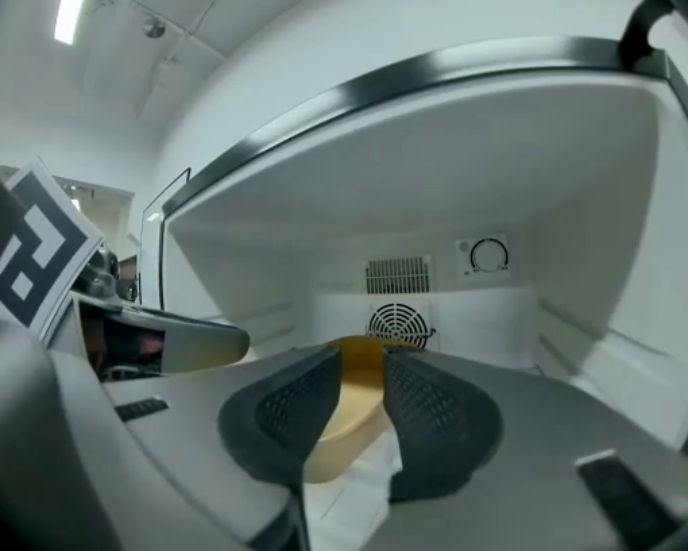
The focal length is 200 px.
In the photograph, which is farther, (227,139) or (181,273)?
(227,139)

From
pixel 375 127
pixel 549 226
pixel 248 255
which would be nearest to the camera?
pixel 375 127

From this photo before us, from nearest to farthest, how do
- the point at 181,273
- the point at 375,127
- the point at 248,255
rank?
1. the point at 375,127
2. the point at 181,273
3. the point at 248,255

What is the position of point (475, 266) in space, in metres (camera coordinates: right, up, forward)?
(0.158, 0.007, 0.218)

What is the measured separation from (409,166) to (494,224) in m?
0.180

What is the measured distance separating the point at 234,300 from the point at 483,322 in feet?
1.026

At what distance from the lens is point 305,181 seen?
10.8 cm

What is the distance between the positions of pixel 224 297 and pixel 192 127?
1.926 metres

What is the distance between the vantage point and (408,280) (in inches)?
10.32

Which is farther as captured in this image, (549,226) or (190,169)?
(190,169)

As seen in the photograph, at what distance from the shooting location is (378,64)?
0.483 m

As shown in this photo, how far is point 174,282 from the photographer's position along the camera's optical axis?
189 millimetres

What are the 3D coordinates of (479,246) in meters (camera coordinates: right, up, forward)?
(0.163, 0.032, 0.213)

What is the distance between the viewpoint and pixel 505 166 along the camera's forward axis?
80 millimetres

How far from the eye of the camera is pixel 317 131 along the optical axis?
0.246 ft

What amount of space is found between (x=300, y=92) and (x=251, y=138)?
2.922 feet

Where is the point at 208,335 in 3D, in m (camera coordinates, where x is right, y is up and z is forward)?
(-0.090, -0.041, 0.123)

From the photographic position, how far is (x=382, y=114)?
61mm

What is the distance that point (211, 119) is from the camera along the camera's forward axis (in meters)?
1.041

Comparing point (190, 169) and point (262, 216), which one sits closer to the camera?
point (262, 216)

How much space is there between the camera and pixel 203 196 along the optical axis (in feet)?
0.428

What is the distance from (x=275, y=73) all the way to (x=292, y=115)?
119.3 centimetres

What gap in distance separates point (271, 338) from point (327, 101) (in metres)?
0.305
